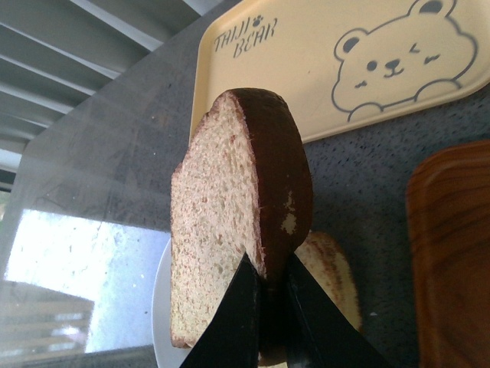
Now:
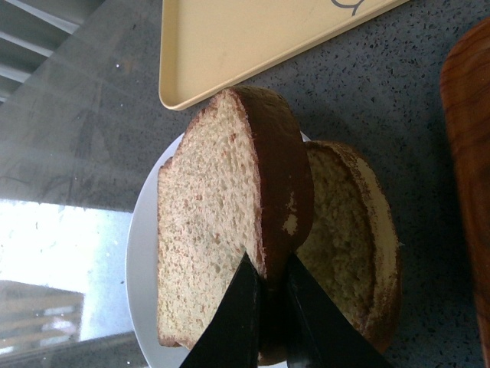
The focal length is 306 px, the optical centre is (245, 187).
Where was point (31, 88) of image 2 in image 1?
[73, 120]
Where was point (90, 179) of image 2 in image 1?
[122, 215]
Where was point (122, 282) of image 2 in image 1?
[146, 312]
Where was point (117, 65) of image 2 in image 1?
[152, 117]
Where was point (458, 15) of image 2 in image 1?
[426, 137]
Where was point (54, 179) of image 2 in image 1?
[89, 208]
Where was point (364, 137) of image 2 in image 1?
[351, 221]
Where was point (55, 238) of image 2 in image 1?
[87, 262]
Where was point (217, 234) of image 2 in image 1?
moved
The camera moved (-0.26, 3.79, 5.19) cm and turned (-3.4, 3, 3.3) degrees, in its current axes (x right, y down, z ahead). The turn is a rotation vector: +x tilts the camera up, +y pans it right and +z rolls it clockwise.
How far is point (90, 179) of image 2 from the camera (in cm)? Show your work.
In image 1: (122, 215)
Lens distortion: small
With the camera's turn undone = (122, 215) rotated by (3.4, -3, -3.3) degrees = (105, 205)
Shift in y = 205 - 179 = 26 px
Pixels from centre = 205 - 187 = 18 px
Depth = (focal length · move down - pixels from centre · move ahead) / shift = (306 · 3.79 - 18 · 5.19) / 26 = (1159.74 - 93.42) / 26 = 1066.32 / 26 = 41.0 cm
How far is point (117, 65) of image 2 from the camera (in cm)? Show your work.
In image 1: (152, 117)
Lens distortion: small
With the camera's turn undone = (152, 117) rotated by (3.4, -3, -3.3) degrees = (128, 102)
Shift in y = 102 - 65 = 37 px
Pixels from centre = 102 - 187 = -85 px
Depth = (focal length · move down - pixels from centre · move ahead) / shift = (306 · 3.79 - (-85) · 5.19) / 37 = (1159.74 - (-441.15)) / 37 = 1600.89 / 37 = 43.3 cm
